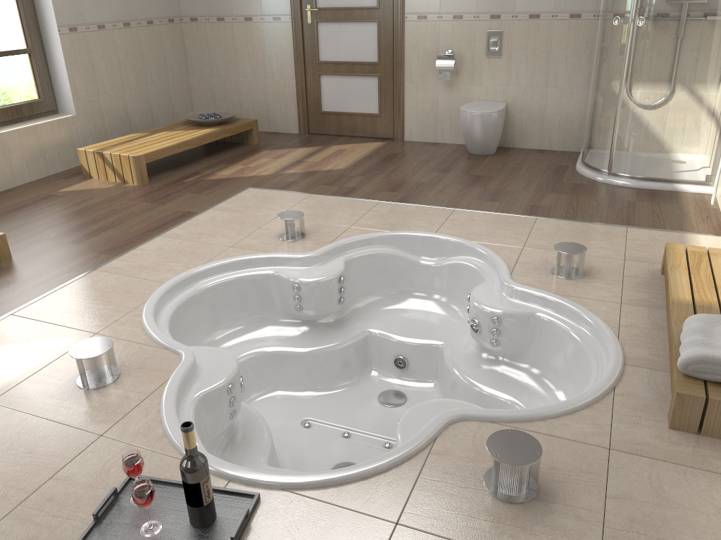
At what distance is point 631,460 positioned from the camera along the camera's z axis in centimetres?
183

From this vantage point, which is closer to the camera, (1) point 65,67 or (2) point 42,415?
(2) point 42,415

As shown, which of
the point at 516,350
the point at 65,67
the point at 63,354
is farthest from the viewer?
the point at 65,67

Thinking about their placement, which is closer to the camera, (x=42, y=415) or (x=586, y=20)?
(x=42, y=415)

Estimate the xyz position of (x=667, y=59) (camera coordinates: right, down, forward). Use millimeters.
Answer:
(1902, -1305, 3864)

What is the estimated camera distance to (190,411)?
2178mm

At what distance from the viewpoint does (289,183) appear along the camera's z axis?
4.50 m

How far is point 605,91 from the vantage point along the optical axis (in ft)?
13.8

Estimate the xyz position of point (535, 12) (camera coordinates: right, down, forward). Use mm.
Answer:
(1354, -1997, 4833)

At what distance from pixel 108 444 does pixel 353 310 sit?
1.72 m

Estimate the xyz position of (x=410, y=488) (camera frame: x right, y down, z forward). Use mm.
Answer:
(141, 613, 1750)

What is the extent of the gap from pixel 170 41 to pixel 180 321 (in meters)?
3.96

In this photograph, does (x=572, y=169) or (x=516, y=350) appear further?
(x=572, y=169)

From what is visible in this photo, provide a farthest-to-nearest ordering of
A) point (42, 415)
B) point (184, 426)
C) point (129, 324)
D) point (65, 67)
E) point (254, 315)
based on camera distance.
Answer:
point (65, 67) → point (254, 315) → point (129, 324) → point (42, 415) → point (184, 426)

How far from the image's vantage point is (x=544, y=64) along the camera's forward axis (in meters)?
4.95

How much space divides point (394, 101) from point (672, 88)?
2.34 meters

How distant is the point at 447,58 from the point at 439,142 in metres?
0.74

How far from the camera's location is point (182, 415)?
2153 mm

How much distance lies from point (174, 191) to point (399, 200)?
63.2 inches

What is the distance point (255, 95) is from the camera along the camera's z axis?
239 inches

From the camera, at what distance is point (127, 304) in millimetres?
2826

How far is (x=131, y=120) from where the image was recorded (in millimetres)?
5621

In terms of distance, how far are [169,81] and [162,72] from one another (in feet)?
0.39
